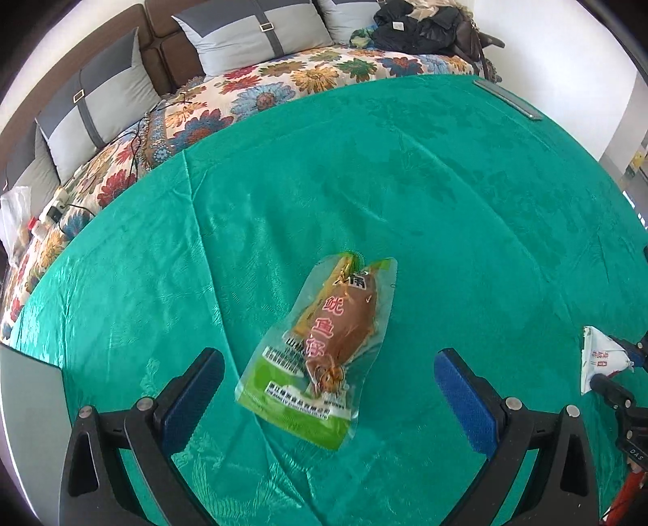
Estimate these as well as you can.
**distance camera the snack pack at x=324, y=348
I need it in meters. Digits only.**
0.127

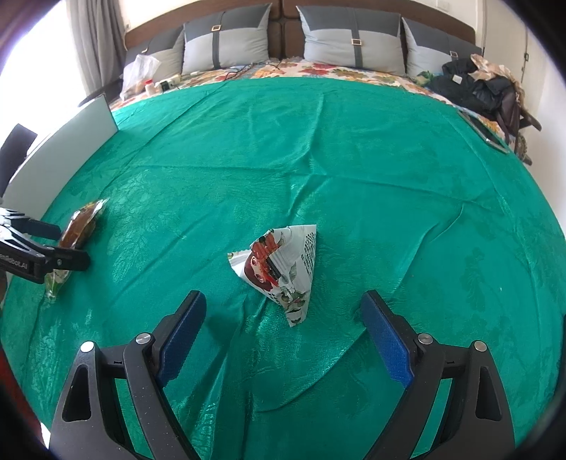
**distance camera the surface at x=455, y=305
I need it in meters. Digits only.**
0.105

